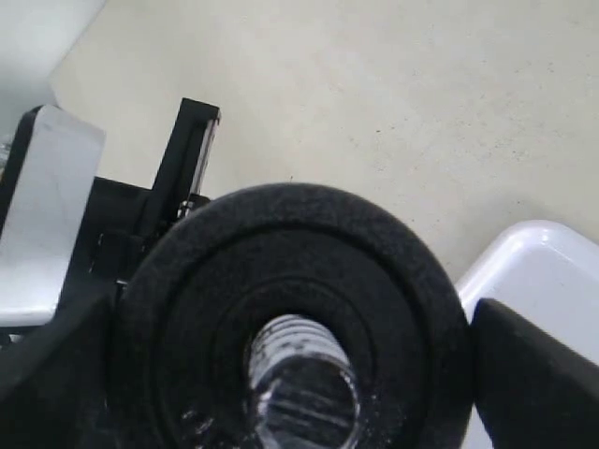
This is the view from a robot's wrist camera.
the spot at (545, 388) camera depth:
3.3 in
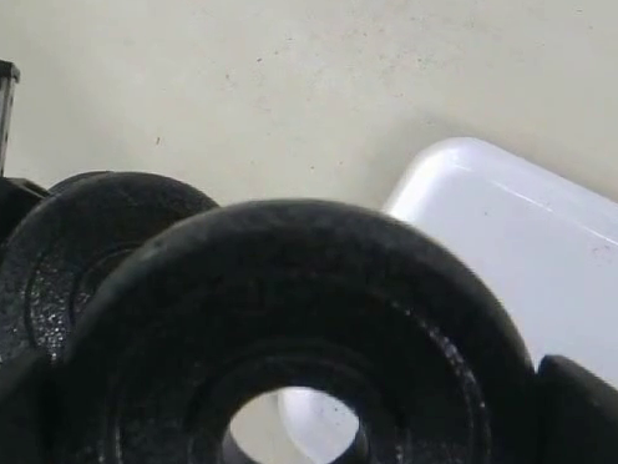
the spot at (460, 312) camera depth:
3.6 in
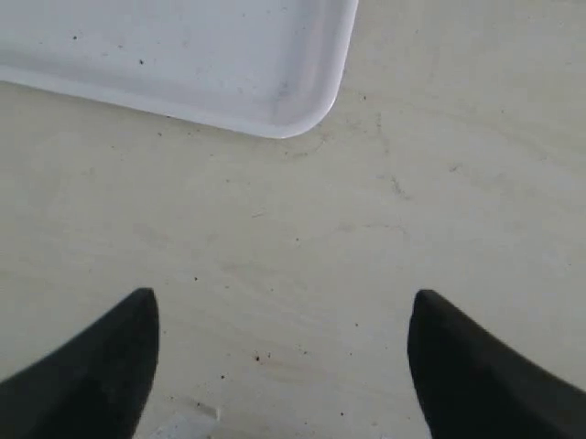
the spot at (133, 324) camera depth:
3.9 in
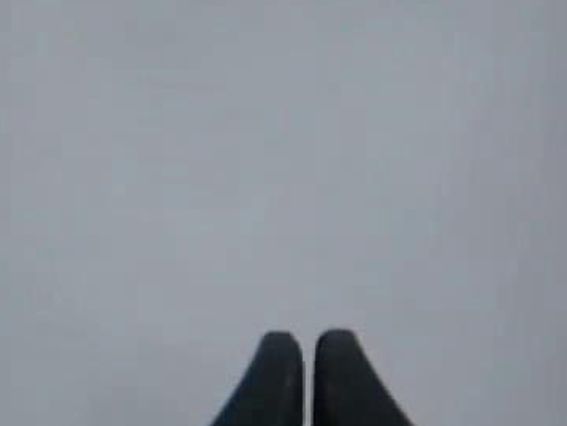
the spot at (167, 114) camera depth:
24.5 in
